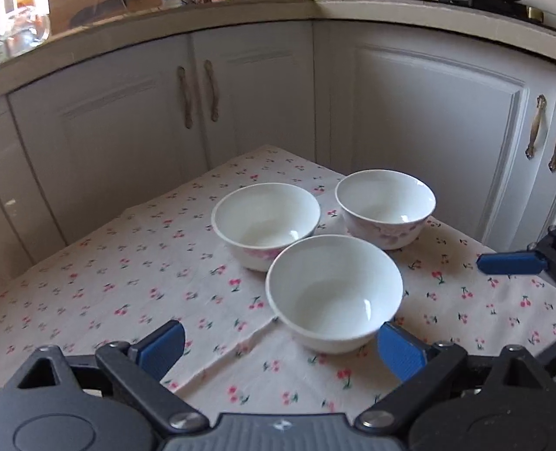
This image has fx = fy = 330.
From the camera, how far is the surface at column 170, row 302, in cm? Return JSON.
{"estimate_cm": 31.3}
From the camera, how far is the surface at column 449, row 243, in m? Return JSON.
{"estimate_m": 0.346}
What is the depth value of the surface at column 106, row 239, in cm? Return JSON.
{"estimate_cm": 40.2}
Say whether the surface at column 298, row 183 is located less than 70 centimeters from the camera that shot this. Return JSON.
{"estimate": true}
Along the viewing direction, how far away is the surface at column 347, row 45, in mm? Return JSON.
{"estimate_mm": 742}
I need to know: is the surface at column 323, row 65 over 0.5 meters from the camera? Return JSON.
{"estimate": true}
